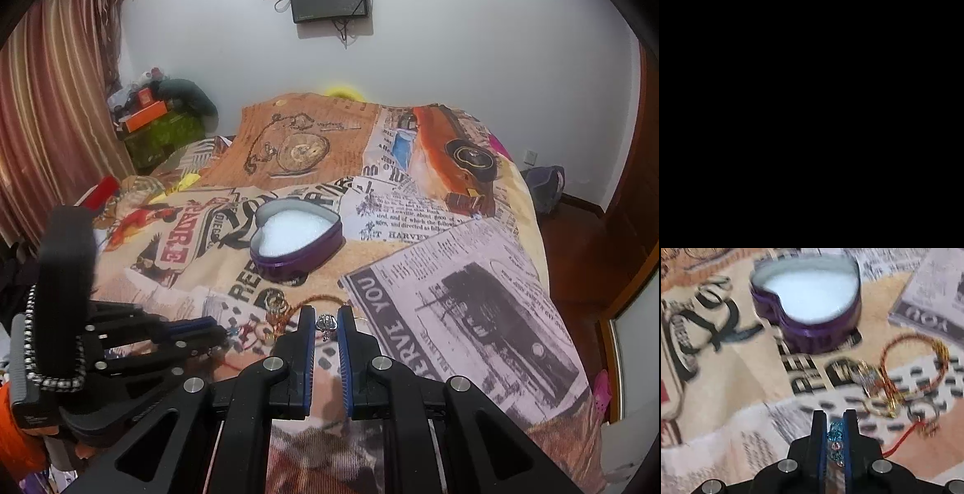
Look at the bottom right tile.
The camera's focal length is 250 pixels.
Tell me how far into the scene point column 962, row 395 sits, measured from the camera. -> ~6.2 inches.
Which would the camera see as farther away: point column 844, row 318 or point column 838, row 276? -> Point column 838, row 276.
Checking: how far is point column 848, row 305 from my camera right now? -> ~7.1 inches.
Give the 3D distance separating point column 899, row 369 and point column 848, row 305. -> ~2.4 inches.
